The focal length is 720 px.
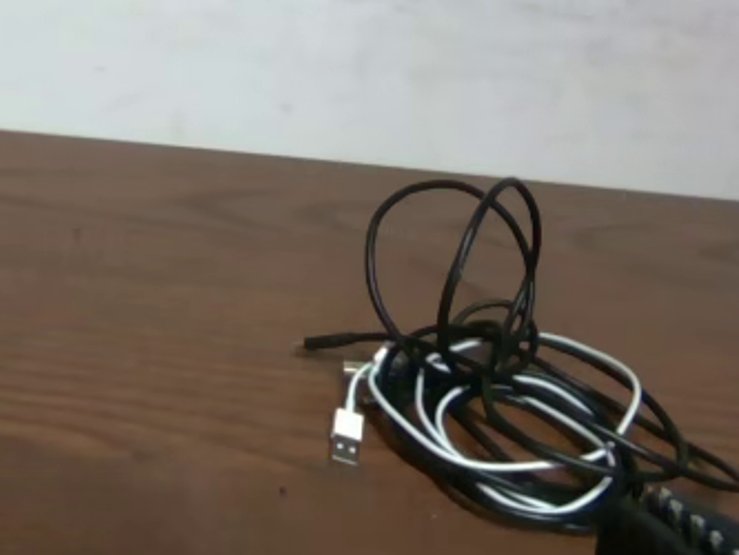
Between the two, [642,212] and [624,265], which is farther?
[642,212]

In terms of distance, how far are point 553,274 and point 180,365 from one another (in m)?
0.268

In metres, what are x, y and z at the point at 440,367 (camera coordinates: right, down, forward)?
(0.034, 0.045, 0.369)

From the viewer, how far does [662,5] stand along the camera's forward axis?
0.567 m

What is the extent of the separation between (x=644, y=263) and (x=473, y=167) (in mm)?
157

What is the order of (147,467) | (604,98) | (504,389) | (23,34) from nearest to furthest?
(147,467), (504,389), (23,34), (604,98)

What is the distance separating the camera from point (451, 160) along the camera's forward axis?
0.618 metres

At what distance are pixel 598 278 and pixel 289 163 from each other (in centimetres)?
25.2

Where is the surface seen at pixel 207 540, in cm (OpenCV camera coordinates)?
(-6.4, 10.4, 27.9)

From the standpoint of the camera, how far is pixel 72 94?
1.795 ft

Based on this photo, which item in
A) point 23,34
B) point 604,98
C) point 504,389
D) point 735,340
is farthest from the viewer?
point 604,98

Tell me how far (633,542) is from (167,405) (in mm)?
275

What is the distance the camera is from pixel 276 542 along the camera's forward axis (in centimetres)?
28.5

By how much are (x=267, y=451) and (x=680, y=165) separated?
47.6 cm

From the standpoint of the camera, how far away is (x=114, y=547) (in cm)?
26.7

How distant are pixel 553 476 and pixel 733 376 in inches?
6.28

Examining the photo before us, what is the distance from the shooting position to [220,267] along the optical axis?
44.5cm

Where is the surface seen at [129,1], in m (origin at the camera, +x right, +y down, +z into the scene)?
(-0.178, -0.205, 0.514)

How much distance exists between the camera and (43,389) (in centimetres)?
32.8

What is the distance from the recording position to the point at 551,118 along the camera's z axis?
23.90 inches

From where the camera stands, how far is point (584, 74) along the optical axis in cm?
59.0

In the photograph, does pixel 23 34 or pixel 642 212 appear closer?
pixel 23 34

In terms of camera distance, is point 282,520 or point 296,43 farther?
point 296,43
